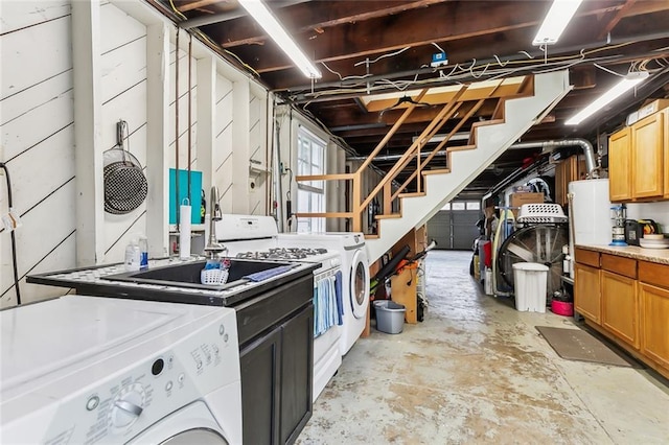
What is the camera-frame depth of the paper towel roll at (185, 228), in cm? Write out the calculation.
Edge pixels: (185, 204), (185, 258)
True size across the view ≈ 35.0 cm
Size in the image = 258 − 204 = 54 px
Focal length ≈ 320 px
Depth = focal length × true size ÷ size in the image = 320 × 35.0 ÷ 54 = 207.4 cm
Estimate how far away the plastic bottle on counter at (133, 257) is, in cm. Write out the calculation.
Edge pixels: (132, 240), (132, 270)
True size across the view ≈ 15.1 cm
Size in the image = 270 − 240 = 30 px
Depth = focal length × true size ÷ size in the image = 320 × 15.1 ÷ 30 = 161.1 cm
